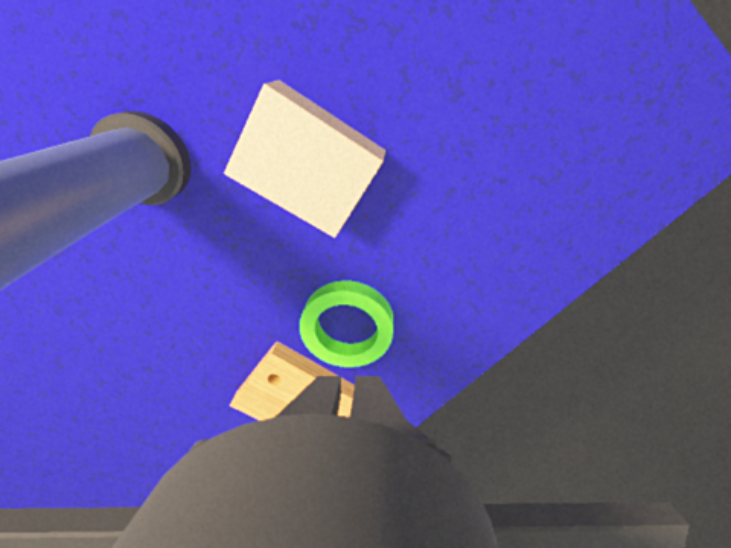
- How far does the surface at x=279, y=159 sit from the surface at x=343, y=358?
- about 0.254 meters
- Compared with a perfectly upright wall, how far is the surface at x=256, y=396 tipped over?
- about 90 degrees
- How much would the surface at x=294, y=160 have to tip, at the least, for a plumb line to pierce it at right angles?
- about 0 degrees
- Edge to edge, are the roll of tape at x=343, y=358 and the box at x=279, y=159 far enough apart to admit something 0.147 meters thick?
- no
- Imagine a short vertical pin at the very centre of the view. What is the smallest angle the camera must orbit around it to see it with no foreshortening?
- about 61 degrees
